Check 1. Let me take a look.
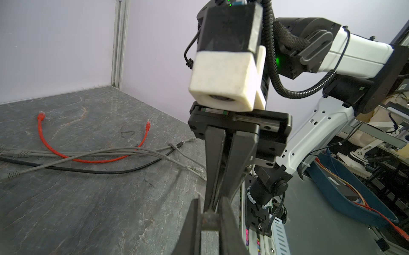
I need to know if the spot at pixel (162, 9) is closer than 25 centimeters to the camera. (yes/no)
no
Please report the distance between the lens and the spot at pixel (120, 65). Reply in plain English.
The photo places the spot at pixel (120, 65) at a depth of 72.5 centimeters.
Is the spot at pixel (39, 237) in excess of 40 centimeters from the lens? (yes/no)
no
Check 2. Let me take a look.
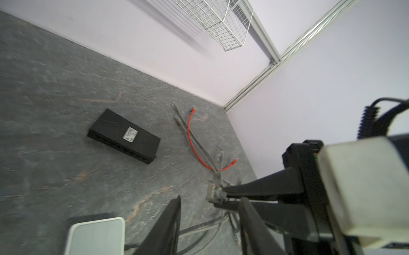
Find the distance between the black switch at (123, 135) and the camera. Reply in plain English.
Along the camera's viewing axis, the black switch at (123, 135) is 32.3 centimeters out.
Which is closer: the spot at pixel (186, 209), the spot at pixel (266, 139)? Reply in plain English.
In the comparison between the spot at pixel (186, 209) and the spot at pixel (266, 139), the closer to the camera is the spot at pixel (186, 209).
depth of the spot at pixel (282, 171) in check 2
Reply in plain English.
The distance between the camera and the spot at pixel (282, 171) in check 2 comes out to 12.8 centimeters.
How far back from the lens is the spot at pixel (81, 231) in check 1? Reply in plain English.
The spot at pixel (81, 231) in check 1 has a depth from the camera of 24.6 centimeters.
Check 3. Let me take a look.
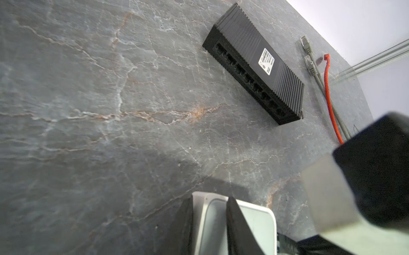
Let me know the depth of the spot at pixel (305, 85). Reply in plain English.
In this image, the depth of the spot at pixel (305, 85) is roughly 28.0 centimeters.
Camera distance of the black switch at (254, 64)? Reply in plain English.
The black switch at (254, 64) lies at roughly 15.9 centimeters from the camera.
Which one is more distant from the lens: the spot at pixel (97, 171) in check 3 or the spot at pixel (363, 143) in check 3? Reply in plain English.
Of the pair the spot at pixel (97, 171) in check 3 and the spot at pixel (363, 143) in check 3, the one farther out is the spot at pixel (97, 171) in check 3.
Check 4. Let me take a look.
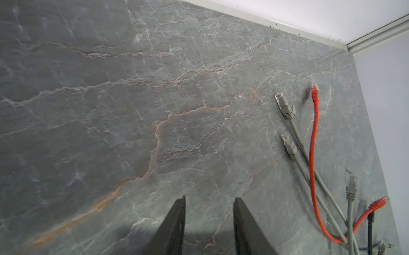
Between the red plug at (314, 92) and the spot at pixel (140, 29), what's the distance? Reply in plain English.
The direct distance between the red plug at (314, 92) and the spot at pixel (140, 29) works out to 29.3 centimeters.
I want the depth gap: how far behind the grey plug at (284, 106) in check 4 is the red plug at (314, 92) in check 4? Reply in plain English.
The depth of the red plug at (314, 92) in check 4 minus the depth of the grey plug at (284, 106) in check 4 comes out to 4.4 centimeters.
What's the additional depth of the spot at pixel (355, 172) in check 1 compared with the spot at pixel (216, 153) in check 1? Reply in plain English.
Relative to the camera, the spot at pixel (355, 172) in check 1 is deeper than the spot at pixel (216, 153) in check 1 by 82.3 centimeters.
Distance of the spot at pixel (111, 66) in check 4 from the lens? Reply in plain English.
Along the camera's viewing axis, the spot at pixel (111, 66) in check 4 is 12.5 centimeters out.
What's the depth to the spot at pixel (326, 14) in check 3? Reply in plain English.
The spot at pixel (326, 14) in check 3 sits 42.6 centimeters from the camera.
